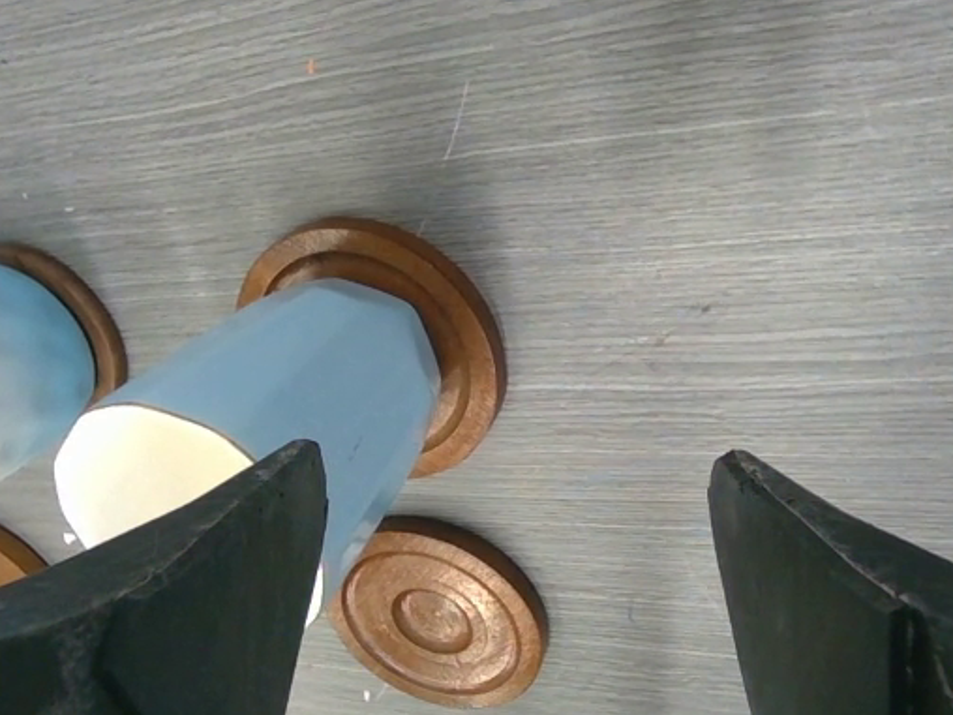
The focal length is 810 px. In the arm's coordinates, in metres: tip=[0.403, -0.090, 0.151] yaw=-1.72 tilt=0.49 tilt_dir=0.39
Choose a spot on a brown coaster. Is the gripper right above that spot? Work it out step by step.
Brown coaster: pixel (351, 248)
Spot straight below the gripper: (633, 236)
Error right in the picture ≈ -0.099 m
Error up in the picture ≈ -0.011 m
Picture right, in the arm's axes = (cos(yaw), sin(yaw)) = (cos(-1.72), sin(-1.72)) = (-0.149, -0.989)
Picture up, in the arm's axes = (-sin(yaw), cos(yaw)) = (0.989, -0.149)
Move = error right * picture right + error up * picture up = -0.099 * (-0.149, -0.989) + (-0.011) * (0.989, -0.149) = (0.004, 0.100) m
Target = tip + move = (0.403, -0.090) + (0.004, 0.100) = (0.407, 0.010) m
Distance to move = sqrt(0.004^2 + 0.100^2) = 0.100 m
Lined up (within 0.02 m)? 0.100 >= 0.02, so no
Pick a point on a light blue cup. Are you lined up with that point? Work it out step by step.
Light blue cup: pixel (312, 368)
Spot straight below the gripper: (633, 236)
Error right in the picture ≈ -0.079 m
Error up in the picture ≈ -0.022 m
Picture right, in the arm's axes = (cos(yaw), sin(yaw)) = (cos(-1.72), sin(-1.72)) = (-0.149, -0.989)
Picture up, in the arm's axes = (-sin(yaw), cos(yaw)) = (0.989, -0.149)
Move = error right * picture right + error up * picture up = -0.079 * (-0.149, -0.989) + (-0.022) * (0.989, -0.149) = (-0.010, 0.081) m
Target = tip + move = (0.403, -0.090) + (-0.010, 0.081) = (0.393, -0.009) m
Distance to move = sqrt((-0.010)^2 + 0.081^2) = 0.082 m
Lined up (within 0.02 m)? 0.082 >= 0.02, so no
